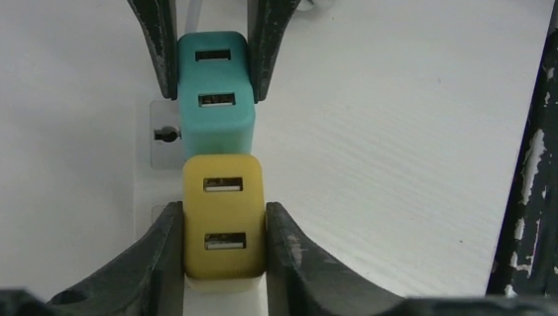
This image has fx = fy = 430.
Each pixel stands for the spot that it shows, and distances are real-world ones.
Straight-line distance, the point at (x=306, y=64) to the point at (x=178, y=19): 79 mm.
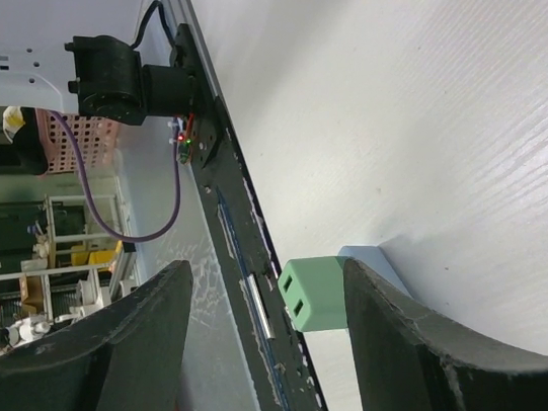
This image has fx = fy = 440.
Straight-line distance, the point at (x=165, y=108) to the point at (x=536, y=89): 421 mm.
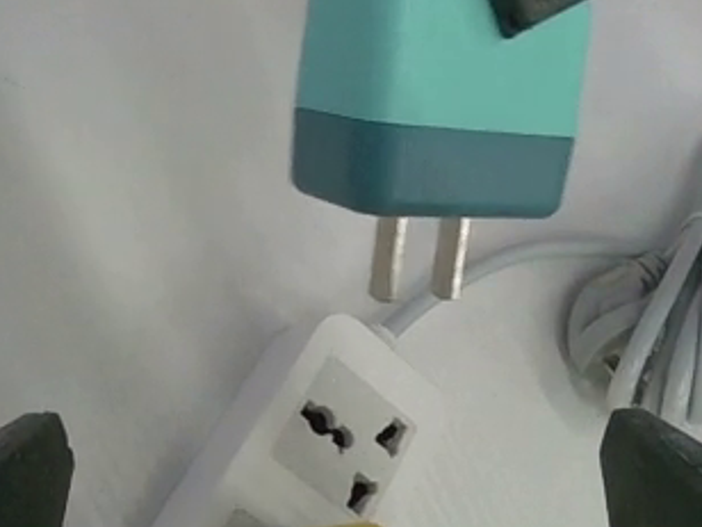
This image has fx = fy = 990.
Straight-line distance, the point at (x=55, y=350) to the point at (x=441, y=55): 160 mm.
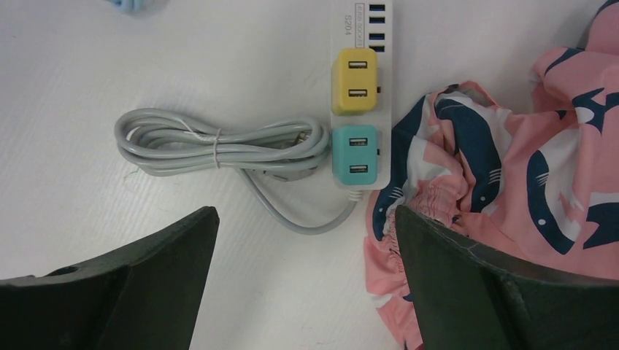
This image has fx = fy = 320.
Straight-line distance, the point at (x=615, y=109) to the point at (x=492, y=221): 97 mm.
